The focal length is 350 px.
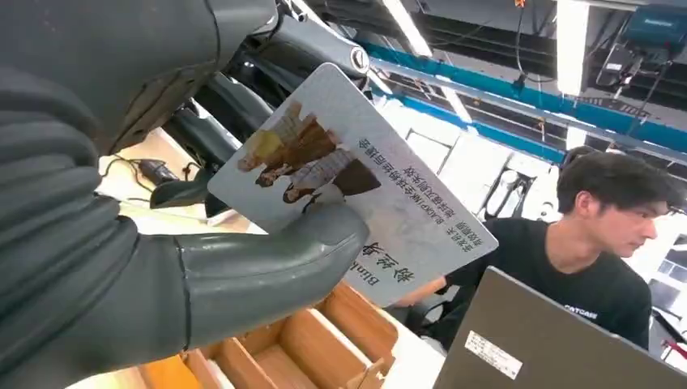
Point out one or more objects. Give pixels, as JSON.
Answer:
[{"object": "card", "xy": [381, 195]}]

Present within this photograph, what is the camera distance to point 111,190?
668mm

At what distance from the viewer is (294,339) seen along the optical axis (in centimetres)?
35.6

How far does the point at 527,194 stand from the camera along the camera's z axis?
6.265 feet

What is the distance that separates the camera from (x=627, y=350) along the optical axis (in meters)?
0.357
